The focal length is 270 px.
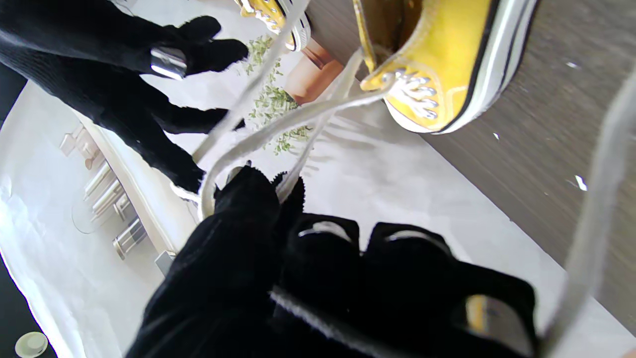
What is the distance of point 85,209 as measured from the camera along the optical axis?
0.74m

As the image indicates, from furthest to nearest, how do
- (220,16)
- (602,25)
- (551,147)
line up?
1. (220,16)
2. (551,147)
3. (602,25)

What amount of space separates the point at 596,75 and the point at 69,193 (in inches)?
40.18

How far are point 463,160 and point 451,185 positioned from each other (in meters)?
0.08

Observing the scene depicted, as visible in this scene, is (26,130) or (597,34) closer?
(597,34)

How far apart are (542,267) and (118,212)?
894 mm

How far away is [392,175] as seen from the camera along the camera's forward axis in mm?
471

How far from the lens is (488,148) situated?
0.27 m

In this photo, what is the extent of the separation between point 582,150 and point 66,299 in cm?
110.4

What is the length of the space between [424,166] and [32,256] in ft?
3.71

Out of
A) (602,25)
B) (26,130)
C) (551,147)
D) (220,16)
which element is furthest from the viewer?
(26,130)

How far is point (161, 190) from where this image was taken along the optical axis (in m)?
0.65

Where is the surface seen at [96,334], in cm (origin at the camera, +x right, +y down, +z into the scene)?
(-57.7, 38.4, 72.8)

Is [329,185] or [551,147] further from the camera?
[329,185]

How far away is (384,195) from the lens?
477 millimetres

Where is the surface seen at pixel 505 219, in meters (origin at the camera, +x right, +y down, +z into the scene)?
(0.302, 0.039, 0.412)

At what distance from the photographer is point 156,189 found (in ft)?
2.15

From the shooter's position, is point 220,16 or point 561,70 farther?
point 220,16

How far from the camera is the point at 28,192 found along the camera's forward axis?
2.668ft

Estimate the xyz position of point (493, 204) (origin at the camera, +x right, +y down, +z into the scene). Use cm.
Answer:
(28.5, 1.7, 41.6)

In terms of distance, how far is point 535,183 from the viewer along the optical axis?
24.2 centimetres

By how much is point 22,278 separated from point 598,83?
129.8 centimetres

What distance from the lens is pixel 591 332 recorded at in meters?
0.38
